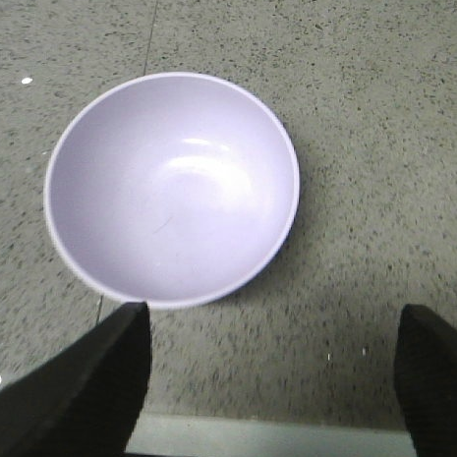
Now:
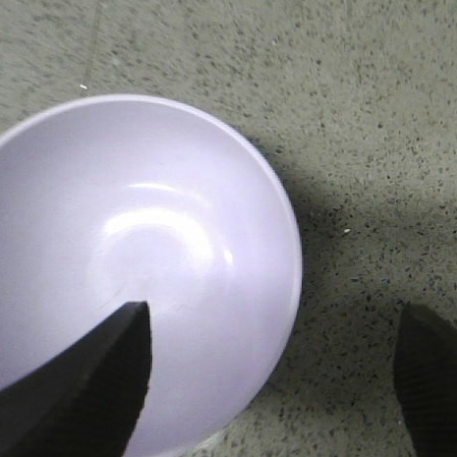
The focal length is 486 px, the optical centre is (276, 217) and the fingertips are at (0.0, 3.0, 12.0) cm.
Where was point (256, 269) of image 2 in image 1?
[266, 198]
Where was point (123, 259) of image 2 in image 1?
[174, 191]
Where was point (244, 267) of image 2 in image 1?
[258, 198]
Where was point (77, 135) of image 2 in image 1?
[146, 101]
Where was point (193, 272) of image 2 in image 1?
[222, 201]
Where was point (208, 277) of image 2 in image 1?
[233, 205]
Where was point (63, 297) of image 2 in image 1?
[131, 215]
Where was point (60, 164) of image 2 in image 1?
[132, 123]
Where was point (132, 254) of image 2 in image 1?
[180, 187]
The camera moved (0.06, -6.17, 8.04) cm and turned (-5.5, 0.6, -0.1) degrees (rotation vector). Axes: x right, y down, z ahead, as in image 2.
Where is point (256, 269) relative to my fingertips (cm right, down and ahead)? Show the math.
Same point in image 1: (266, 198)
Lens distortion: small
With the camera's turn undone = (266, 198) rotated by (5.5, -0.6, 0.1) degrees = (261, 151)
Parallax in y = 151 - 269 = -118 px
Pixels from centre = 151 - 217 = -66 px
Depth = (focal length * move down - pixels from centre * move ahead) / parallax = (486 * (-6.17) - (-66) * 8.04) / (-118) = (-2998.62 - (-530.64)) / (-118) = -2467.98 / (-118) = 20.9 cm
Right of the camera = (x - centre x) * depth / focal length = (256 - 276) * 20.9 / 486 = -0.9 cm
Down from the camera = (y - centre y) * depth / focal length = (269 - 217) * 20.9 / 486 = 2.2 cm
From the fingertips = (right, down, depth) - fingertips = (-0.9, 2.2, 20.9) - (0.0, 3.0, 12.0) = (-0.9, -0.8, 8.9) cm
Between the fingers? no
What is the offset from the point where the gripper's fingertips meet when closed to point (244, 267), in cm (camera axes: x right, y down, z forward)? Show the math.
Same point in image 1: (258, 198)
Lens distortion: small
With the camera's turn undone = (258, 198) rotated by (5.5, -0.6, 0.1) degrees = (253, 151)
Parallax in y = 151 - 267 = -116 px
Pixels from centre = 151 - 217 = -66 px
Depth = (focal length * move down - pixels from centre * move ahead) / parallax = (486 * (-6.17) - (-66) * 8.04) / (-116) = (-2998.62 - (-530.64)) / (-116) = -2467.98 / (-116) = 21.3 cm
Right of the camera = (x - centre x) * depth / focal length = (244 - 276) * 21.3 / 486 = -1.4 cm
Down from the camera = (y - centre y) * depth / focal length = (267 - 217) * 21.3 / 486 = 2.2 cm
From the fingertips = (right, down, depth) - fingertips = (-1.4, 2.2, 21.3) - (0.0, 3.0, 12.0) = (-1.4, -0.8, 9.3) cm
Between the fingers? no
